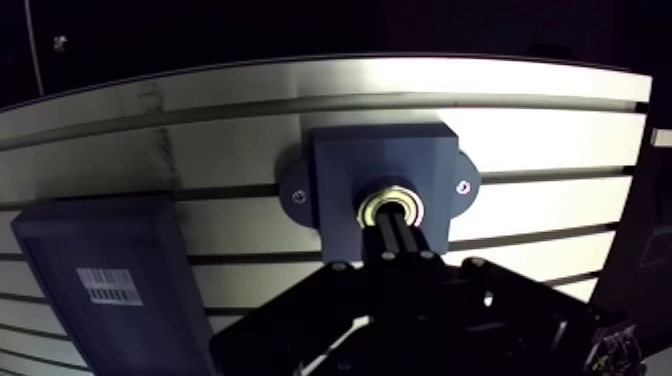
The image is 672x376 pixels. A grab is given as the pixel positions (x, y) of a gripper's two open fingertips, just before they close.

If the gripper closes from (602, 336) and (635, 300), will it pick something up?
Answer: Yes

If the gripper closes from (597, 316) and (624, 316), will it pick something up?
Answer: No

